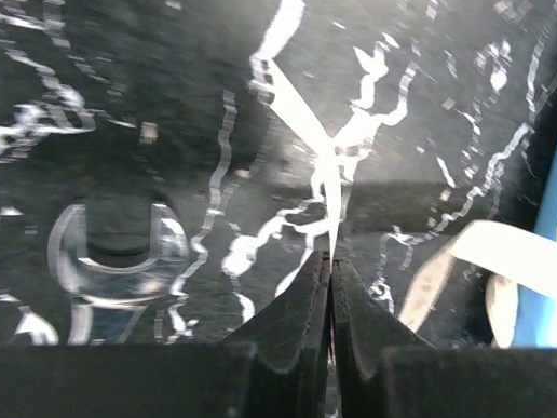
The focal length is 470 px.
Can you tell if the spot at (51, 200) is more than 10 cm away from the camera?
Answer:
Yes.
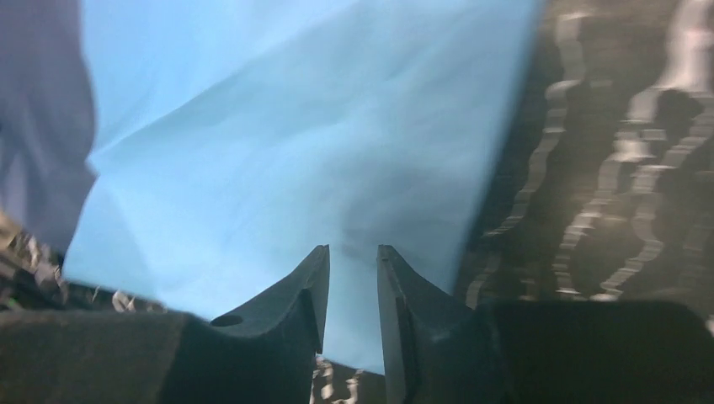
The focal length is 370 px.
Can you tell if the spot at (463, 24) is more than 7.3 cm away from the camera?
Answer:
Yes.
